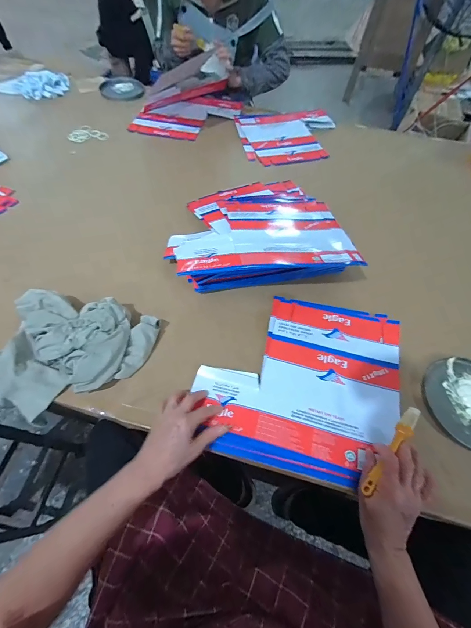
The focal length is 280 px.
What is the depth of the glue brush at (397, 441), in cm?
39.3
